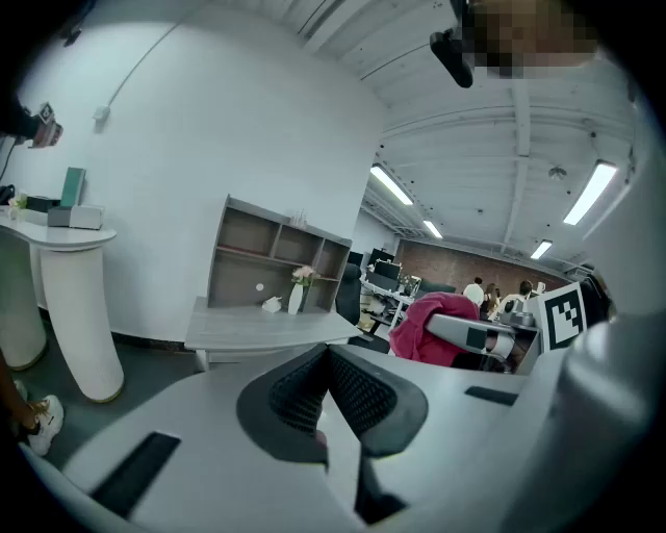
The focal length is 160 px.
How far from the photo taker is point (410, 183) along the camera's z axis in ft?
8.98

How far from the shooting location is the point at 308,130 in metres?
0.90

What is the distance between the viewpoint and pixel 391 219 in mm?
4696

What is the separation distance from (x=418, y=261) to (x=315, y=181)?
206.84 inches

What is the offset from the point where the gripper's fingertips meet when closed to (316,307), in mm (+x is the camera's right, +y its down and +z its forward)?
(-137, 292, 1211)

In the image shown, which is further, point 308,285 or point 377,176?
point 377,176

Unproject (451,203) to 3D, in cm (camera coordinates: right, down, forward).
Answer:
(256.4, -138.0, 276.5)

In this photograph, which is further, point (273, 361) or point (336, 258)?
point (336, 258)

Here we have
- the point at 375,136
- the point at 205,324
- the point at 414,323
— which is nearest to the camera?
the point at 414,323

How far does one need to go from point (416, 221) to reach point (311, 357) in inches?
208.48

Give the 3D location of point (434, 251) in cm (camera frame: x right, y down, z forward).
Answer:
(368.0, -58.1, 503.8)

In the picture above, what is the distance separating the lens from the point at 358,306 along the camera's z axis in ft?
5.85

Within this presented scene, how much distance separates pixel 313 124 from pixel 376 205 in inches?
148.31

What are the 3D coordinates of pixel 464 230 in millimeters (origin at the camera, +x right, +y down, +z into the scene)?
(3772, -1053, 3624)

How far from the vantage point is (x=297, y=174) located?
0.96 metres

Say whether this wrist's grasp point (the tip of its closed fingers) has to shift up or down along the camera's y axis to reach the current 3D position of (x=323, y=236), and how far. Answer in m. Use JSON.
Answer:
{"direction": "up", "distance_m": 0.264}

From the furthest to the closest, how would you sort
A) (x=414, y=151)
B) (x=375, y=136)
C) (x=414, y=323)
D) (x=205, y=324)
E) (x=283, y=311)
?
(x=414, y=151) → (x=375, y=136) → (x=283, y=311) → (x=205, y=324) → (x=414, y=323)

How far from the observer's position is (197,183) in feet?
2.08

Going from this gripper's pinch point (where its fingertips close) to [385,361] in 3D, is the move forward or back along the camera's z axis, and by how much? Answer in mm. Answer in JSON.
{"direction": "back", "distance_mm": 33}

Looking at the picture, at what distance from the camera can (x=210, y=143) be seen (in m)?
0.60

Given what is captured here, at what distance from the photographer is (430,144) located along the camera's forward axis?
1583mm

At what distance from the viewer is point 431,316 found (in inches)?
6.61

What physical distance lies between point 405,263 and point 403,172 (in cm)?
349.2

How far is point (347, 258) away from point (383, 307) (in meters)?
3.05

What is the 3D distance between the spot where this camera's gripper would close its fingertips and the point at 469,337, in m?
0.15

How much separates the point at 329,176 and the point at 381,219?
156.38 inches

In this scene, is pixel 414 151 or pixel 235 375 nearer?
pixel 235 375
